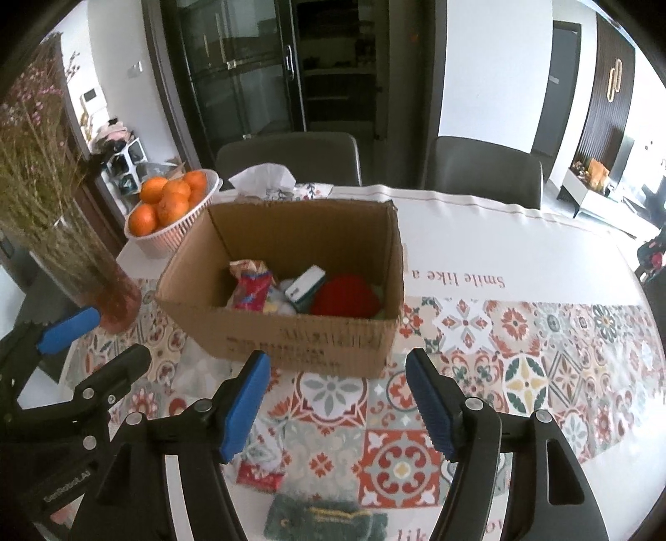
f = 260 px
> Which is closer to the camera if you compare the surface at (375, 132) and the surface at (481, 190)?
the surface at (481, 190)
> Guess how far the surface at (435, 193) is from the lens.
53 centimetres
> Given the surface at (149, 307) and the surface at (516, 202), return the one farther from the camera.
the surface at (516, 202)
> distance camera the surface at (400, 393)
29 centimetres
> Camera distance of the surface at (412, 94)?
110 centimetres
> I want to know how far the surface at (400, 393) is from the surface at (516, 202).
60 centimetres
